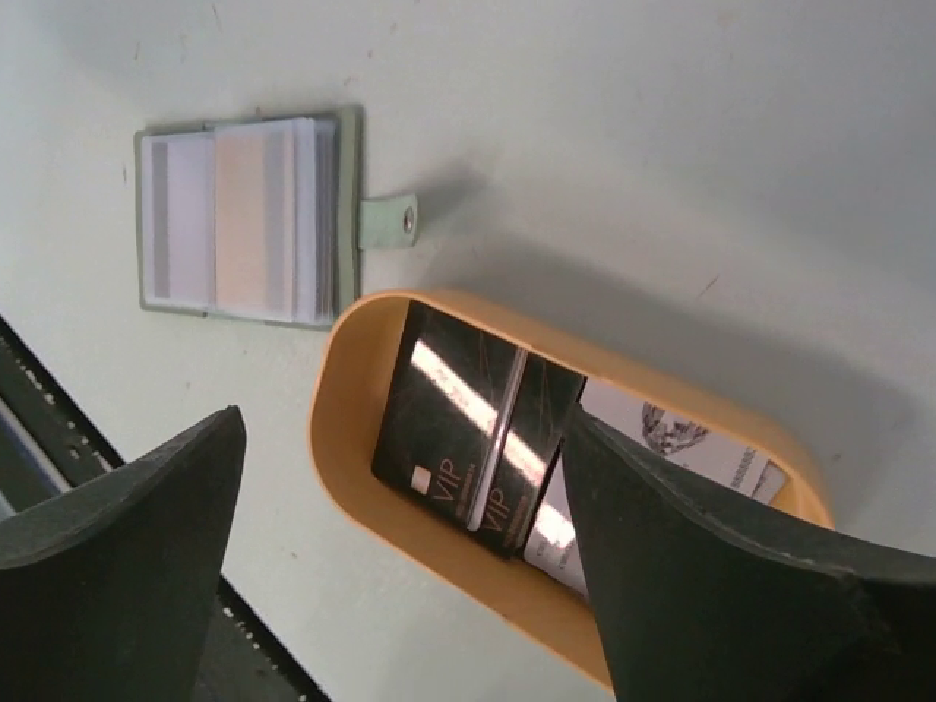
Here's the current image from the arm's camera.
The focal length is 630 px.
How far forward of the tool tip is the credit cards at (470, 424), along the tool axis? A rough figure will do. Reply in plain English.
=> The credit cards at (470, 424) is 6 centimetres ahead.
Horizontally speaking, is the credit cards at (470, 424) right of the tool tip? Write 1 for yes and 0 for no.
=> 1
